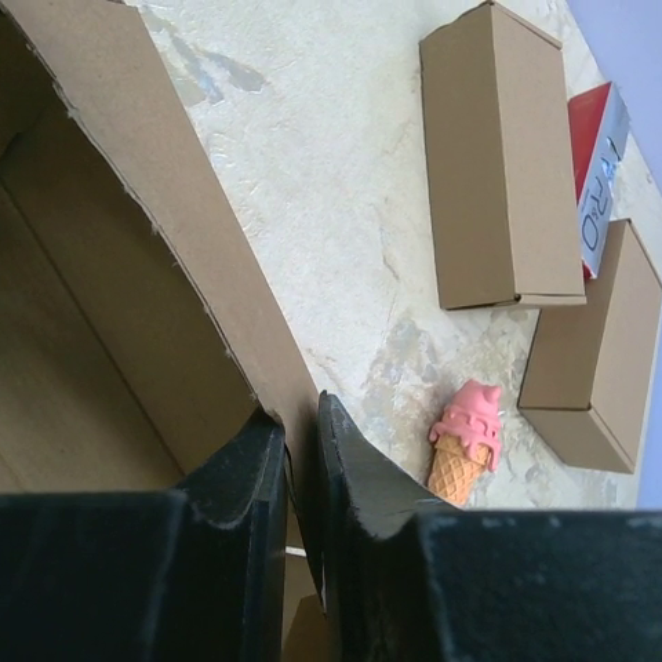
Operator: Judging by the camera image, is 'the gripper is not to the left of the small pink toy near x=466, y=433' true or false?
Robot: False.
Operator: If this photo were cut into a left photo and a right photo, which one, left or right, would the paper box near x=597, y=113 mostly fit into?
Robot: Right.
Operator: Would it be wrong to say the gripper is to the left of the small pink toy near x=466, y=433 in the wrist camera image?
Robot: No.
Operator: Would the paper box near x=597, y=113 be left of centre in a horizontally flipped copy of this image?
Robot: Yes.
